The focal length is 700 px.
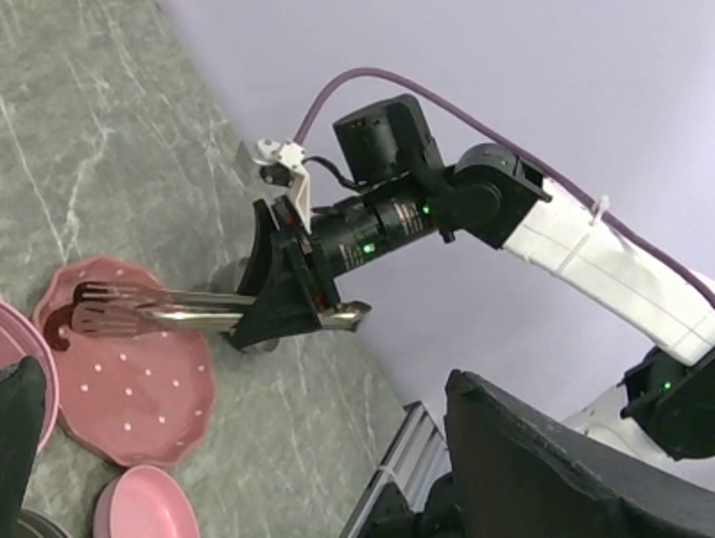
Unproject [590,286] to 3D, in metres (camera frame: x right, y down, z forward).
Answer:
(0.183, 0.014, 0.582)

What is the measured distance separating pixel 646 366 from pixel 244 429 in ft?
1.247

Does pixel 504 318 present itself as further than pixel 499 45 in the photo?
Yes

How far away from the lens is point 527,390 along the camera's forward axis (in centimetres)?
100.4

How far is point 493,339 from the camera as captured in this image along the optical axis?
994 millimetres

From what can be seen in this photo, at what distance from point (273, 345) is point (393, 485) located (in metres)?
0.249

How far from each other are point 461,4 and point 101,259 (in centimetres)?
54.1

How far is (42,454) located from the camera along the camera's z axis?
0.502m

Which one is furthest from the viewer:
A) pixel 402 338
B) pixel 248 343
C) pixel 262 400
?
pixel 402 338

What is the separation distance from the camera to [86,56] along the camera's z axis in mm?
762

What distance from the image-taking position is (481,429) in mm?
125

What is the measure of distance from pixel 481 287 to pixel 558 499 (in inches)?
35.22

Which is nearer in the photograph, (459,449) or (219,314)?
(459,449)

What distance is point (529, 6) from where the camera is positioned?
0.860 metres

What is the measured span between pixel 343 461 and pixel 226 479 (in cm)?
20.8

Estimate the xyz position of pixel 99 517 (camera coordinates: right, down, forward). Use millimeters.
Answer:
(-188, 182, 487)

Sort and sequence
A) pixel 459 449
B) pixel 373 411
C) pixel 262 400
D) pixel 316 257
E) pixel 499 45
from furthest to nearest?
pixel 373 411, pixel 499 45, pixel 262 400, pixel 316 257, pixel 459 449

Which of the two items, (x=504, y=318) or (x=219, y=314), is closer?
(x=219, y=314)

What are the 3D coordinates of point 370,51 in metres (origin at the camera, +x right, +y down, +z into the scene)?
(0.014, -0.281, 0.929)

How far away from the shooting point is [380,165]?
0.583 metres

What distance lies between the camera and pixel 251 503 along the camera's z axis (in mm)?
670

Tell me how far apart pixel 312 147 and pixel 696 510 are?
936 mm

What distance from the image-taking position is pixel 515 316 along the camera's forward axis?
97.4 cm
